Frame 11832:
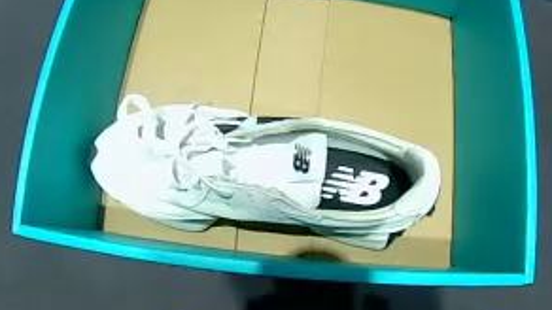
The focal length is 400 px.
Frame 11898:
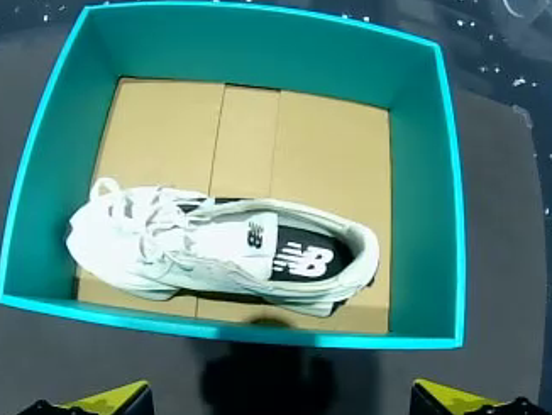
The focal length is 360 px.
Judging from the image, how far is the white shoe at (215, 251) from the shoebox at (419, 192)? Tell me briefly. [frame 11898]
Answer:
approx 8.2 inches
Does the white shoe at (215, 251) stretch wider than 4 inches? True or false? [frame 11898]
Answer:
false
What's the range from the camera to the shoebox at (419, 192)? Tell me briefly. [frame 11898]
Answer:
Around 13.4 inches.
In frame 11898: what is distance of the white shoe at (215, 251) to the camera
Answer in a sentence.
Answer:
It's roughly 11.0 inches from the lens.
